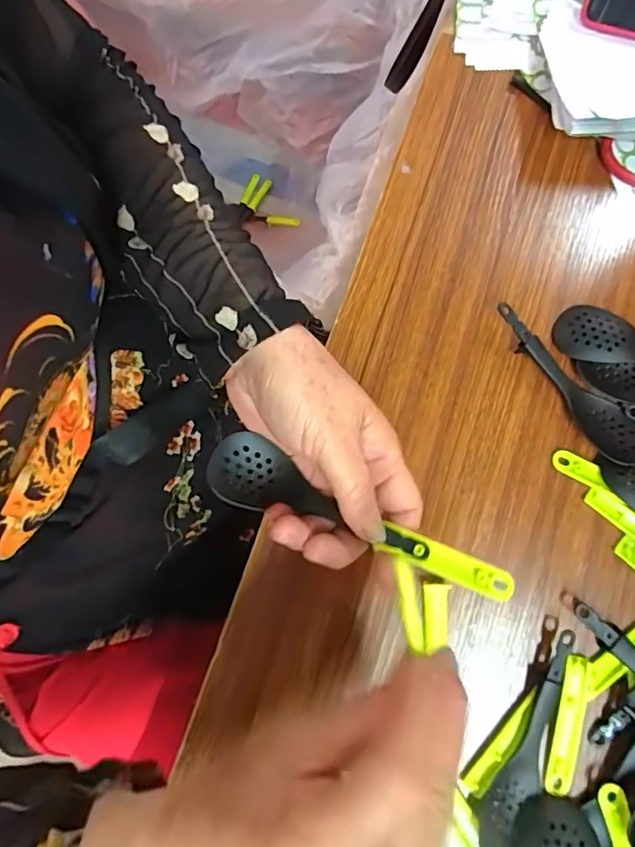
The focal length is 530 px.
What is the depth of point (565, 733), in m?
0.308
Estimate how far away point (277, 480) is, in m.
0.284
